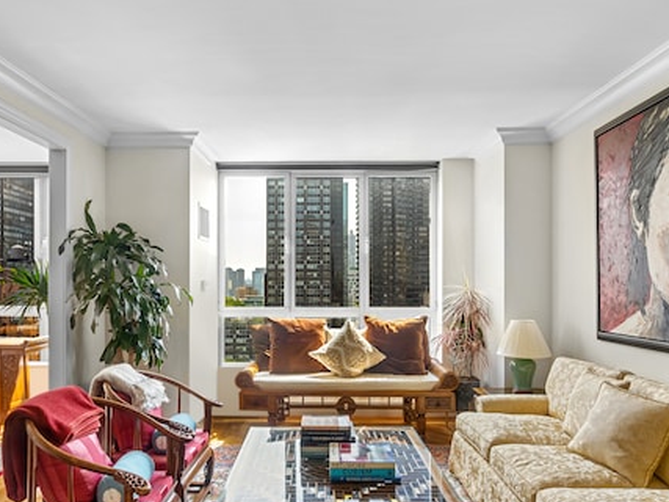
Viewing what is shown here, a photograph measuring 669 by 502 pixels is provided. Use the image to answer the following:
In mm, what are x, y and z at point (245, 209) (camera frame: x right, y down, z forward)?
(-947, -436, 6391)

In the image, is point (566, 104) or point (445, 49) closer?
point (445, 49)

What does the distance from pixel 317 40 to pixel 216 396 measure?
3993 mm

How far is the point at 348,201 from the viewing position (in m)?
6.40

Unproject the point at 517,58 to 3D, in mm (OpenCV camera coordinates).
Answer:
(1027, -1075, 3466)

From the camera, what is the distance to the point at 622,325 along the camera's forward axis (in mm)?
3798

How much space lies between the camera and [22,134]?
3.93 m

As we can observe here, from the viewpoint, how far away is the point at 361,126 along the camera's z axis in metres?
4.88

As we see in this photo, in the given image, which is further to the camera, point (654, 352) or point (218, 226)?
point (218, 226)

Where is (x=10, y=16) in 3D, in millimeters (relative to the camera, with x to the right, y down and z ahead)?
(-1525, -1099, 2841)

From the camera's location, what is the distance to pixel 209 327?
19.2ft

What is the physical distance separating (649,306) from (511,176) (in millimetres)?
1845

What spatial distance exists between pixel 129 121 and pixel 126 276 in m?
1.22

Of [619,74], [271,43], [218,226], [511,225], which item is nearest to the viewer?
[271,43]

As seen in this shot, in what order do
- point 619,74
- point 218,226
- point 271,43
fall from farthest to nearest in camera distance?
1. point 218,226
2. point 619,74
3. point 271,43

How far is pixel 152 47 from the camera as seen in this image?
127 inches

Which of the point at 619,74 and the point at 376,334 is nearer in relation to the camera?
the point at 619,74

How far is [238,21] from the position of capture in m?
2.92

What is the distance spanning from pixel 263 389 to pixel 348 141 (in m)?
2.29

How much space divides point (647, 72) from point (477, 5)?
4.60 ft

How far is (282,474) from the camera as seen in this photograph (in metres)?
2.91

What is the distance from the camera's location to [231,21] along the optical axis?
2.92 meters

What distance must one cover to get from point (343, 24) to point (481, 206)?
3194 mm
